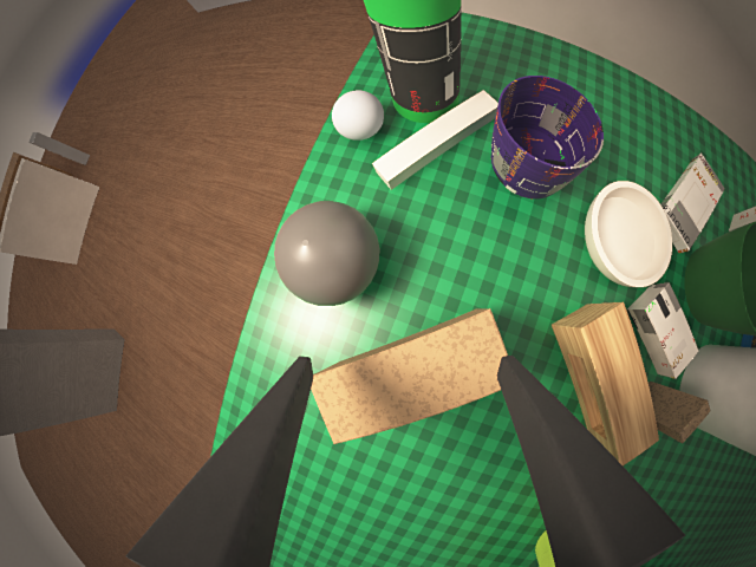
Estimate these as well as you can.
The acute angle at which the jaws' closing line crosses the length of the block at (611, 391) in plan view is 65°.
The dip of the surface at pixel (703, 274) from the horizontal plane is 83°.
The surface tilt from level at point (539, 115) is 85°.
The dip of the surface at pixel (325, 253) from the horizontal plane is 22°.
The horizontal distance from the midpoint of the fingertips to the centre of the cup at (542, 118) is 16 centimetres.
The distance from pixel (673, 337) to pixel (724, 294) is 5 centimetres.
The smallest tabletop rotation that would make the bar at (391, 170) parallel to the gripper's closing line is 36°.
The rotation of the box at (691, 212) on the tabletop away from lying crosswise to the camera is 39°.
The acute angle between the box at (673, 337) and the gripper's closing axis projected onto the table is 55°.
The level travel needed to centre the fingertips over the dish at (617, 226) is 18 centimetres.
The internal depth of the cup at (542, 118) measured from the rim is 6 centimetres.
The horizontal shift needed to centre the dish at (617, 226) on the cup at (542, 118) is 9 centimetres.
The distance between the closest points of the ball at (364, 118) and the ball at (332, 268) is 6 centimetres.
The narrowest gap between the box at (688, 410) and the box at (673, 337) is 1 centimetre.
